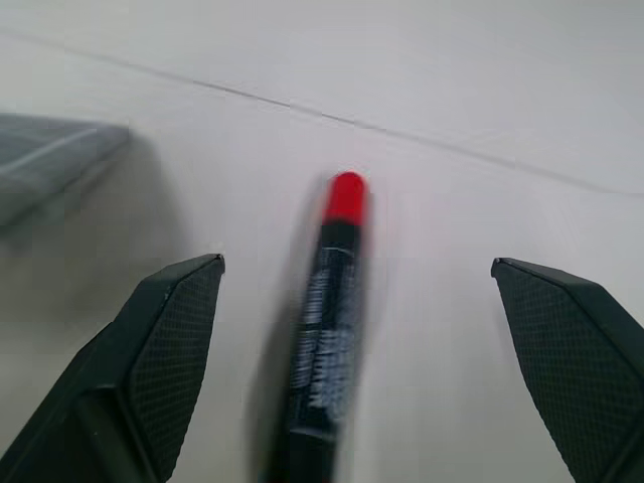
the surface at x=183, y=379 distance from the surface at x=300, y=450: 4.3 centimeters.
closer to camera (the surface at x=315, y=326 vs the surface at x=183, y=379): The surface at x=183, y=379.
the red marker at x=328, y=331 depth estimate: 12.0 centimeters.
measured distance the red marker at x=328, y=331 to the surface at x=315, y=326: 0.4 centimeters.
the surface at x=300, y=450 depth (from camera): 10.0 centimeters.
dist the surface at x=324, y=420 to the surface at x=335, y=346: 2.1 centimeters.
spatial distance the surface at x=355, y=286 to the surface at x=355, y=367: 2.7 centimeters.
